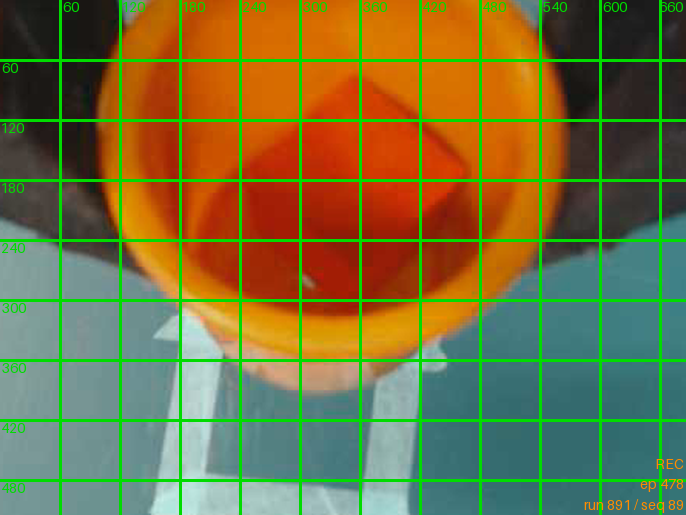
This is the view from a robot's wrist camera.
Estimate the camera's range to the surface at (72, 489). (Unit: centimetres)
approx. 22.6 centimetres
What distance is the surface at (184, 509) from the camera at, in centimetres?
approx. 22.5 centimetres
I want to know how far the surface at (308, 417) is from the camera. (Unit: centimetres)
approx. 23.2 centimetres
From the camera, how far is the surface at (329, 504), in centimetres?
approx. 22.6 centimetres
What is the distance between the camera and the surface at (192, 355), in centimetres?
approx. 23.6 centimetres
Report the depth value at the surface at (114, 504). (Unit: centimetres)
approx. 22.5 centimetres
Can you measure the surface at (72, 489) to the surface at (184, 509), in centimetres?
approx. 2.7 centimetres
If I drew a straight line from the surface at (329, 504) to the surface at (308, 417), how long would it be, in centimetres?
approx. 2.1 centimetres
